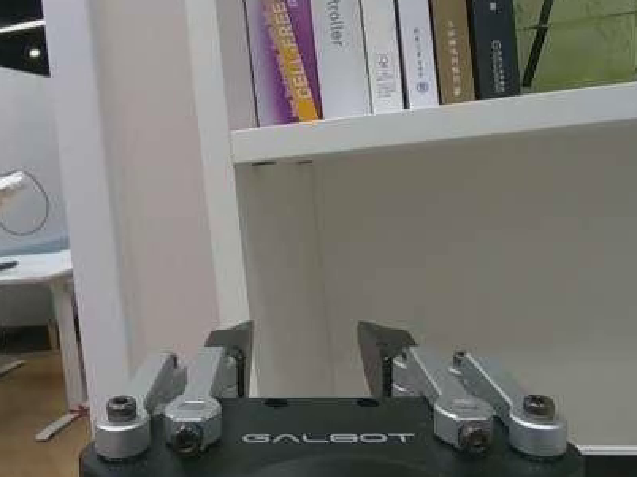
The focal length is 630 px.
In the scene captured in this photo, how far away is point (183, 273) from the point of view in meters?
0.612

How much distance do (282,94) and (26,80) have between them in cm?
491.6

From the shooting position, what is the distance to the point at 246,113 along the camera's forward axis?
374 millimetres

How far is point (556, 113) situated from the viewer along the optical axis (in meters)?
0.311

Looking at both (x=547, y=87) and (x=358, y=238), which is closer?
(x=547, y=87)

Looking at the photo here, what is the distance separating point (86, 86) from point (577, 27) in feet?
1.459

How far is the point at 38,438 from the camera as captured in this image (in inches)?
102.78

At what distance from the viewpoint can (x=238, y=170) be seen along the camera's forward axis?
0.347 meters

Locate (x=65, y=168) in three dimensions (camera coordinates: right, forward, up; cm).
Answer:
(-25.9, 61.4, 7.1)

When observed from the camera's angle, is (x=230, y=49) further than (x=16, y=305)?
No

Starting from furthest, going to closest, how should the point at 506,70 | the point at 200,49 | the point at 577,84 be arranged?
1. the point at 577,84
2. the point at 506,70
3. the point at 200,49

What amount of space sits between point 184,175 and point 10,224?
13.442 feet

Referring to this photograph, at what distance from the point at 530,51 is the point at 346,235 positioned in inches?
9.16

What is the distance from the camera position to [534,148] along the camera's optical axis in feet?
1.775

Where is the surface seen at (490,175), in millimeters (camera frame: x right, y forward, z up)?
(148, 550, 56)

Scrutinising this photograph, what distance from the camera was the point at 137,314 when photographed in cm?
62.8

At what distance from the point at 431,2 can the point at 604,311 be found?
1.065 feet

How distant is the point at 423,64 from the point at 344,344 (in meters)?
0.303

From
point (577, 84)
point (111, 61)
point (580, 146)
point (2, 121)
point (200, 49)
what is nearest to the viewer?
point (200, 49)

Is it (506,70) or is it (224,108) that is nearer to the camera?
(224,108)

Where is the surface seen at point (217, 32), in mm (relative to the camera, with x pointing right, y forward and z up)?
(-56, 333, 114)

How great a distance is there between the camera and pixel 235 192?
1.122 feet

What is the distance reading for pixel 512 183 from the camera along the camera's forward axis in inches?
21.56
